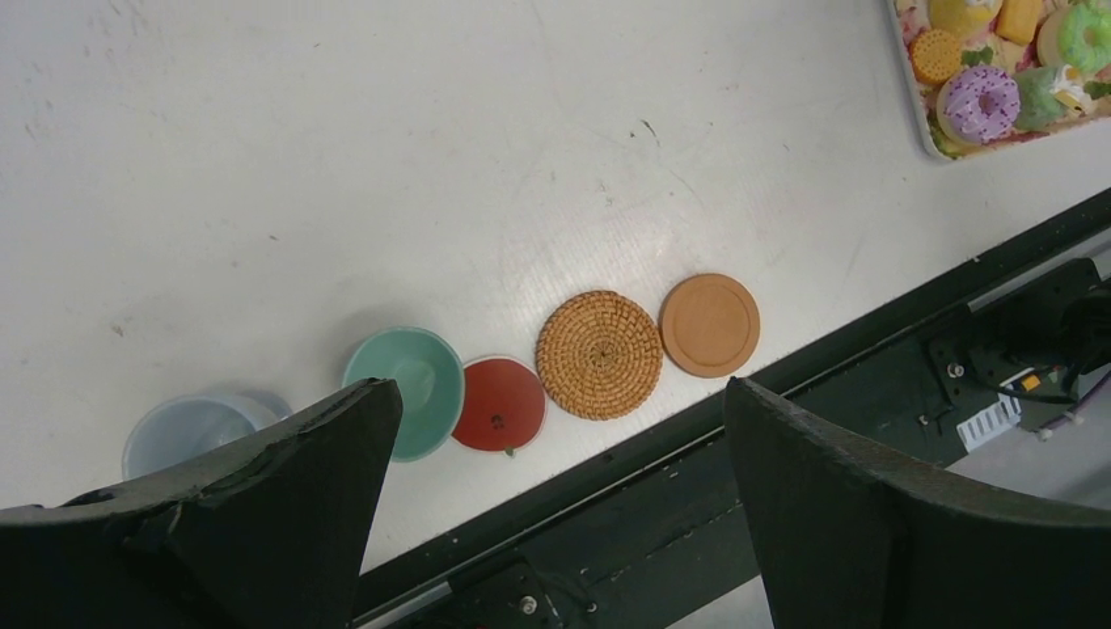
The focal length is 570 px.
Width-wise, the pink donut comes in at 2.8 inches.
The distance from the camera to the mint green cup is 17.5 inches.
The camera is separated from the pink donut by 19.6 inches.
